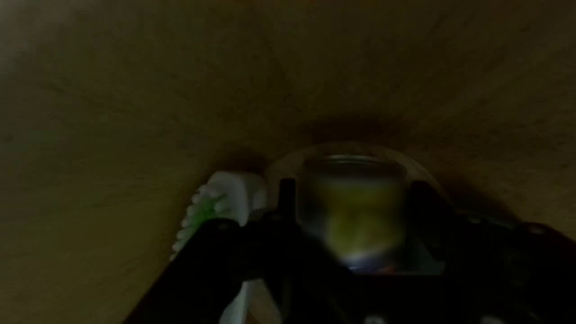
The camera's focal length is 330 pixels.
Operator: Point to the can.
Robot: (365, 202)
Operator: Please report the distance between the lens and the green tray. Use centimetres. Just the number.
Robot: not in the image
